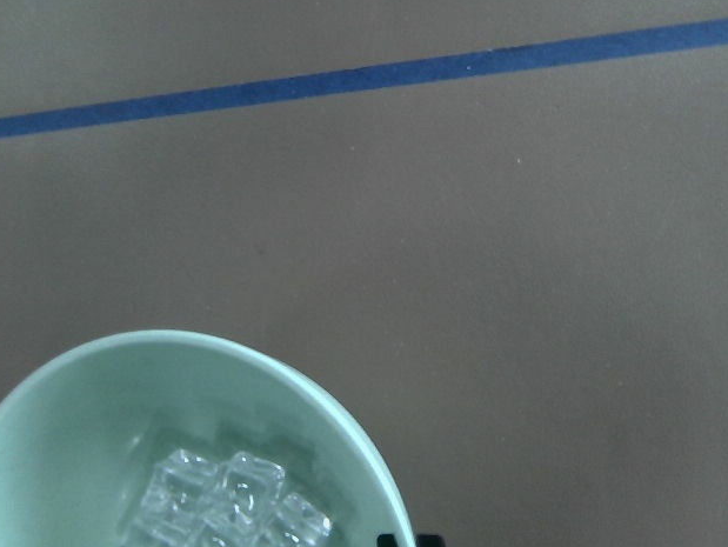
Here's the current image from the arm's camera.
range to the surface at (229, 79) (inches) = 9.1
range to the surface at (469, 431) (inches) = 7.6
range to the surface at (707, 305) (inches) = 7.2
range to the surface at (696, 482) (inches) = 6.9
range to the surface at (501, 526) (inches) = 7.3
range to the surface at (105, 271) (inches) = 9.1
